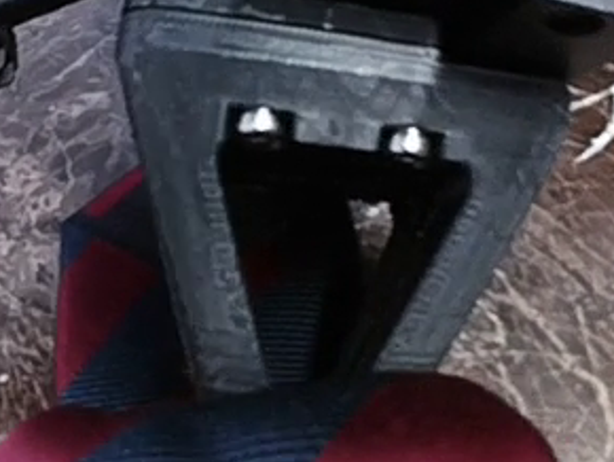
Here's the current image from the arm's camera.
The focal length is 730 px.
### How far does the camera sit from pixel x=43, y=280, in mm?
158 millimetres

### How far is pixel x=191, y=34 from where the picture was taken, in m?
0.09 metres

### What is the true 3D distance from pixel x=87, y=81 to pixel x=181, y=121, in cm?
14 centimetres

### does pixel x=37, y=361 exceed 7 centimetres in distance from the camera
yes

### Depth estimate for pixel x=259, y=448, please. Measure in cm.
7 centimetres

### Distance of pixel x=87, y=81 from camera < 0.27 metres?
yes

